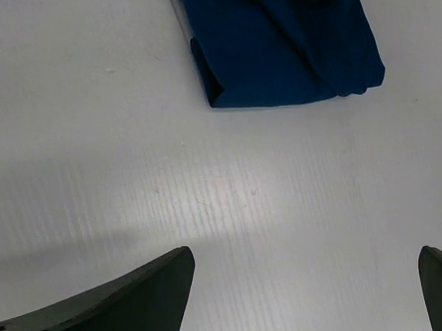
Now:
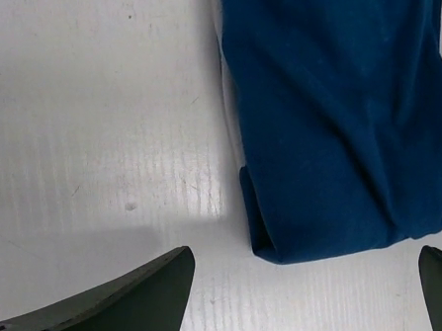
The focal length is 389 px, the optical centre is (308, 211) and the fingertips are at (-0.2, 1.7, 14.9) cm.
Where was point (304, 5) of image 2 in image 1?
out of view
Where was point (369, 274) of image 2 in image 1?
[314, 130]
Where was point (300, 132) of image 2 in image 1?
[227, 3]
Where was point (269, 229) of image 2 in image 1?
[219, 78]
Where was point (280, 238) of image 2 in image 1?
[227, 82]
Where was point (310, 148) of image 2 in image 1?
[237, 15]
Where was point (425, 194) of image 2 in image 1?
[339, 52]
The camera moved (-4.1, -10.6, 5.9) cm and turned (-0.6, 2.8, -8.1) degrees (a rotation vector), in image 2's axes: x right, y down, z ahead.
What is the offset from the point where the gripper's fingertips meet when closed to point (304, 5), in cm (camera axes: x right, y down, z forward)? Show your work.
Same point in image 1: out of view, so can't triangulate
Depth by eye ≈ 17.8 cm
Right of the camera = (x − centre x) × depth / focal length = (304 − 308) × 17.8 / 389 = -0.2 cm
Down from the camera = (y − centre y) × depth / focal length = (5 − 211) × 17.8 / 389 = -9.4 cm
From the fingertips = (right, down, depth) − fingertips = (-0.2, -9.4, 17.8) − (-0.2, 1.7, 14.9) = (0.0, -11.1, 2.9) cm
Would the fingertips close on that exact spot? no
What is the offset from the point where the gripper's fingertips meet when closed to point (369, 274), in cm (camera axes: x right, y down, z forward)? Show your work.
Same point in image 1: (314, 130)
Lens distortion: small
Corrected for the turn = (314, 130) rotated by (0.6, -2.8, 8.1) degrees = (307, 126)
Parallax in y = 126 − 274 = -148 px
Pixels from centre = 126 − 211 = -85 px
Depth = (focal length × move down − pixels from centre × move ahead) / parallax = (389 × (-10.6) − (-85) × 5.9) / (-148) = (-4123.4 − (-501.5)) / (-148) = -3621.9 / (-148) = 24.5 cm
Right of the camera = (x − centre x) × depth / focal length = (369 − 308) × 24.5 / 389 = 3.8 cm
Down from the camera = (y − centre y) × depth / focal length = (274 − 211) × 24.5 / 389 = 4.0 cm
From the fingertips = (right, down, depth) − fingertips = (3.8, 4.0, 24.5) − (-0.2, 1.7, 14.9) = (4.0, 2.3, 9.6) cm
Would the fingertips close on that exact spot? no
